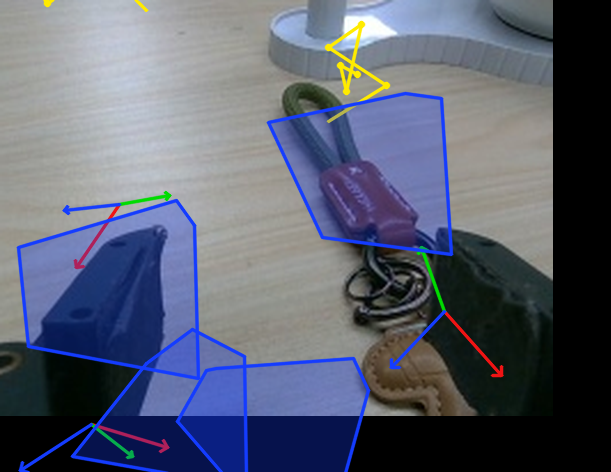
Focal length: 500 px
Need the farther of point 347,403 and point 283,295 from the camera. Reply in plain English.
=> point 283,295
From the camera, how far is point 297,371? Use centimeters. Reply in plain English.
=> Close to 13.3 cm.
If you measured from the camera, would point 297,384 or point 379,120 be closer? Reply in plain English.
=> Point 297,384, by the look of it.
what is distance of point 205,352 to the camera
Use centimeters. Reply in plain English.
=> Approximately 13.5 cm.
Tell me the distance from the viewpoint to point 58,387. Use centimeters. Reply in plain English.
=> I'd estimate 6.7 cm.
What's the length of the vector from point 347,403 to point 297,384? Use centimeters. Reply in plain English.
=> roughly 1.4 cm
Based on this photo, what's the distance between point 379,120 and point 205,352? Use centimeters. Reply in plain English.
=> The distance is about 14.1 cm.
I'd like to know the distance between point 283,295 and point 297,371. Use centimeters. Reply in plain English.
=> Roughly 2.6 cm in a straight line.
